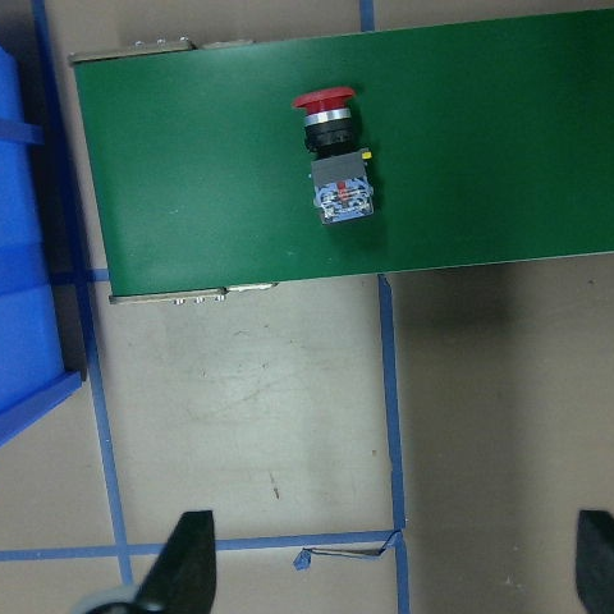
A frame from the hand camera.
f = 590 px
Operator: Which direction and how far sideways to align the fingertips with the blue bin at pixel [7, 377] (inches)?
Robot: 9.7in left.
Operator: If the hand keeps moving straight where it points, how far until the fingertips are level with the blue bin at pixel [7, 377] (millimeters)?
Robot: 233mm.
